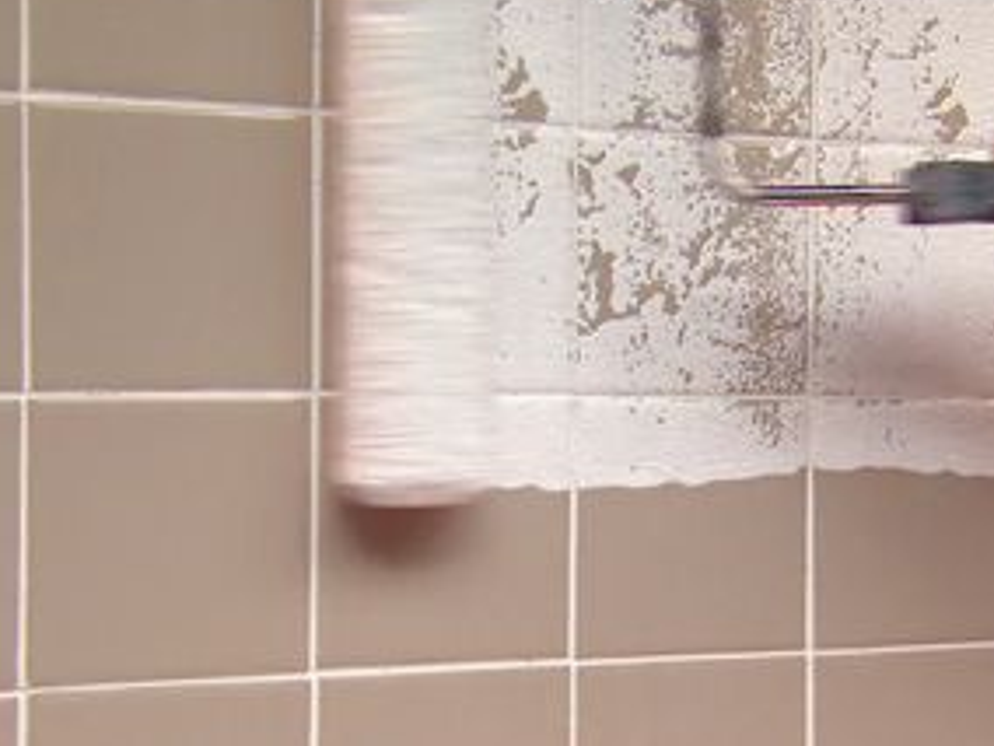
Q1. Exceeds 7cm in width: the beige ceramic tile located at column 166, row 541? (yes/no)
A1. yes

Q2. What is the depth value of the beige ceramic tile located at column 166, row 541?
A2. 97.2cm

